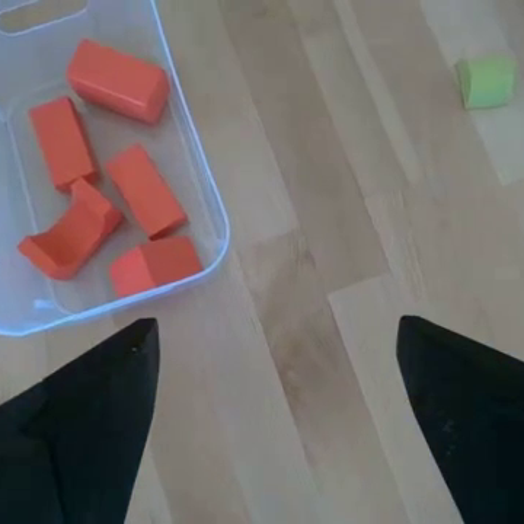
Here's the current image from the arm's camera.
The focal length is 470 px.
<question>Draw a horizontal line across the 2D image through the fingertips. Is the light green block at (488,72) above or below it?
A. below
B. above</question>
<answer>B</answer>
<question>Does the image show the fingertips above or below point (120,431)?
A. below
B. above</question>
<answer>B</answer>
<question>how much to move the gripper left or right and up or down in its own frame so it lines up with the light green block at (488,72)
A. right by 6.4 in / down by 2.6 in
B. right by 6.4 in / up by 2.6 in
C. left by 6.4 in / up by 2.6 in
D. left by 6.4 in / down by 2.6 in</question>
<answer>B</answer>
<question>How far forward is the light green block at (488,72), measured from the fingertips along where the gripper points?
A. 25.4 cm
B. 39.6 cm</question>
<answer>A</answer>
